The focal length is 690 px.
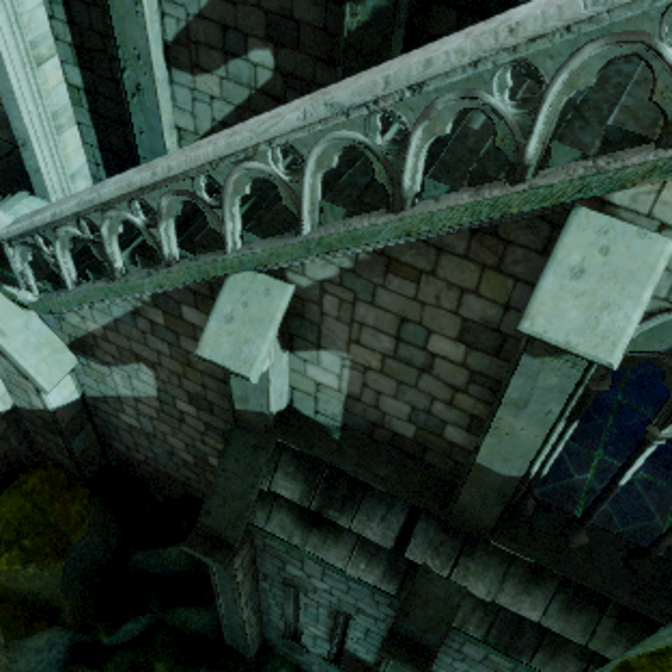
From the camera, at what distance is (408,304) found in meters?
6.91

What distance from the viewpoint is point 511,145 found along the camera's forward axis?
17.1 ft

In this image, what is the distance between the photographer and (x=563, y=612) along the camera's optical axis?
26.7 feet

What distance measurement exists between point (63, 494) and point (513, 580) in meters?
7.56

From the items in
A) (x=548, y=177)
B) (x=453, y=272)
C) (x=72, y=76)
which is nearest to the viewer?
(x=548, y=177)

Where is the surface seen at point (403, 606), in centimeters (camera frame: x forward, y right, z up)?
(877, 91, -363)

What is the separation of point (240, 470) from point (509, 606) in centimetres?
400

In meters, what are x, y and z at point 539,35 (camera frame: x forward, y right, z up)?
(4.50, 1.25, 1.80)

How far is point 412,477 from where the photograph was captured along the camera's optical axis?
862 centimetres

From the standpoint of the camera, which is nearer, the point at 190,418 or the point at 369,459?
the point at 369,459

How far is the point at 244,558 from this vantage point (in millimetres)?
10348

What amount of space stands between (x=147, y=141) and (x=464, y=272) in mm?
6226

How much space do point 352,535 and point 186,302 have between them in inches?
146

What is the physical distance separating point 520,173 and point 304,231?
2.24 meters

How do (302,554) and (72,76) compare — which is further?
(72,76)

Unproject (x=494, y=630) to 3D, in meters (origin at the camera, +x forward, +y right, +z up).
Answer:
(8.42, 2.05, -3.82)

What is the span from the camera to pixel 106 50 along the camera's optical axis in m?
10.2

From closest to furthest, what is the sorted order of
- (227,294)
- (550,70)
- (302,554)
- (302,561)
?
(550,70) → (227,294) → (302,554) → (302,561)

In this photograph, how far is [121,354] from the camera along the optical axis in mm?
10523

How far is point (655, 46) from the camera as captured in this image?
433cm

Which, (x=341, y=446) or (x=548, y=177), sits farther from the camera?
(x=341, y=446)

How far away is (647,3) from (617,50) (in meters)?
0.32

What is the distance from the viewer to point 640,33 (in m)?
4.34
